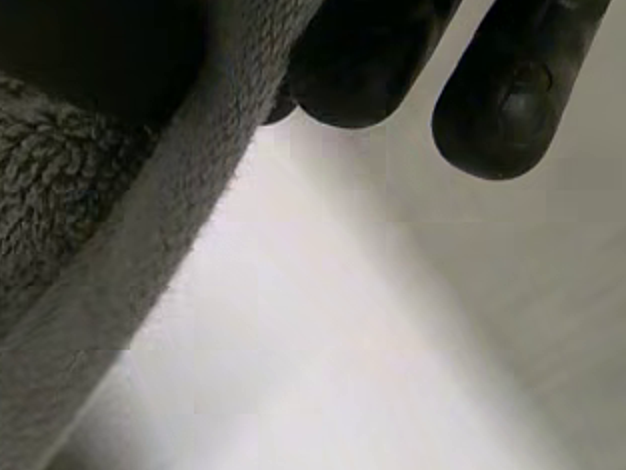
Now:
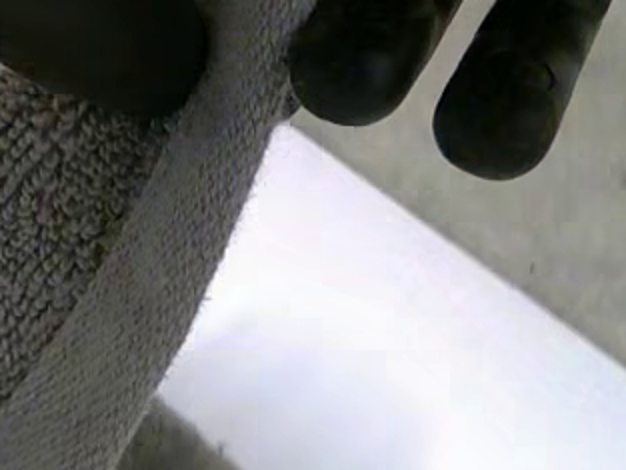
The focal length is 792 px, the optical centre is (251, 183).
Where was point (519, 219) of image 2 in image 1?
[464, 313]
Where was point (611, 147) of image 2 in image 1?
[563, 283]
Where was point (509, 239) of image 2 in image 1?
[450, 327]
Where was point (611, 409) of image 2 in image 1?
out of view
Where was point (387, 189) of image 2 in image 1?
[360, 246]
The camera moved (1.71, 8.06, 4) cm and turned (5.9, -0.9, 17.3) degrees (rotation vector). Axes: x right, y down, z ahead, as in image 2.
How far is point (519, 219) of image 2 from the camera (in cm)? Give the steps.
In image 1: (464, 313)
Lens distortion: small
With the camera's turn undone = (464, 313) rotated by (-5.9, 0.9, -17.3) degrees = (523, 325)
Shift in y = 325 - 219 = 106 px
Pixels from centre = 325 - 183 = 142 px
Depth = (focal length * move down - pixels from centre * move ahead) / shift = (792 * 8.06 - 142 * 4) / 106 = (6383.52 - 568) / 106 = 5815.52 / 106 = 54.9 cm
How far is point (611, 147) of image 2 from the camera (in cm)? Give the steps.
In image 1: (563, 283)
Lens distortion: small
With the camera's turn undone = (563, 283) rotated by (-5.9, 0.9, -17.3) degrees = (610, 265)
Shift in y = 265 - 147 = 118 px
Pixels from centre = 265 - 183 = 82 px
Depth = (focal length * move down - pixels from centre * move ahead) / shift = (792 * 8.06 - 82 * 4) / 118 = (6383.52 - 328) / 118 = 6055.52 / 118 = 51.3 cm
